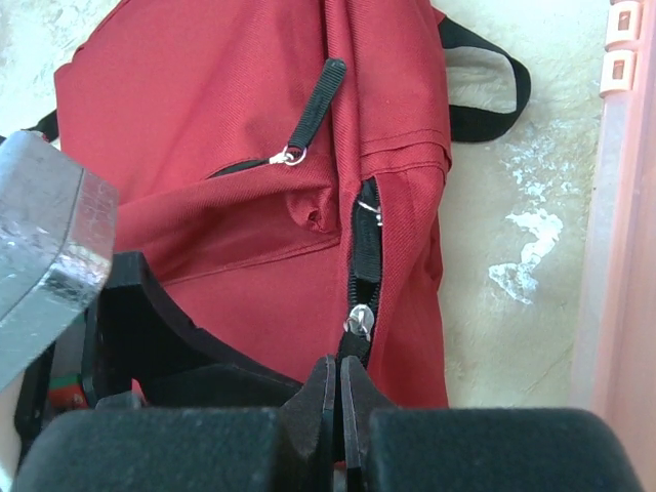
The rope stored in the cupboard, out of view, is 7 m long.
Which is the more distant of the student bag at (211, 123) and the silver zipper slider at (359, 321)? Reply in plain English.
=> That would be the student bag.
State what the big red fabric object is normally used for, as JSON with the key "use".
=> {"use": "carrying belongings"}
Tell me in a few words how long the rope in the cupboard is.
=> 7 m
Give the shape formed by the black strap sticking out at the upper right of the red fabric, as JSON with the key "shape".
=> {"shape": "loop"}
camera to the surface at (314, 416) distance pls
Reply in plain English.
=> About 85mm from the camera.
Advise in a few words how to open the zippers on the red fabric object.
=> Pull the tabs gently along the track.
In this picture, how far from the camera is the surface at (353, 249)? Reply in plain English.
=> Approximately 193mm.
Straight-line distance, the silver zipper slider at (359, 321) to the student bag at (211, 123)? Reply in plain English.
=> Approximately 144mm.
